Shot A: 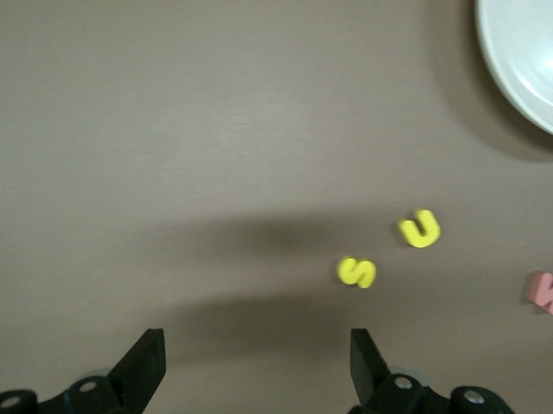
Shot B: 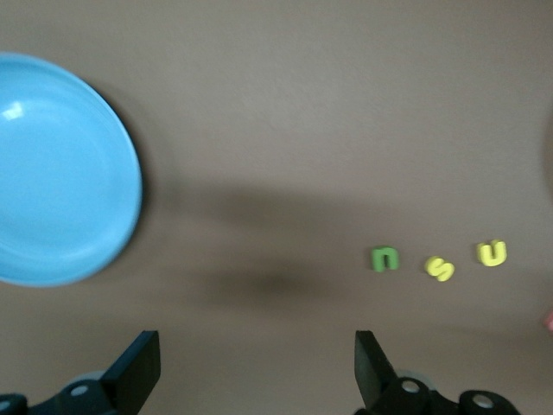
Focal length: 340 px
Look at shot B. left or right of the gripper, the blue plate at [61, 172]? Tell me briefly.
Left, that's it.

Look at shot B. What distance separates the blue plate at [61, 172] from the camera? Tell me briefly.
Somewhere near 30.5 cm.

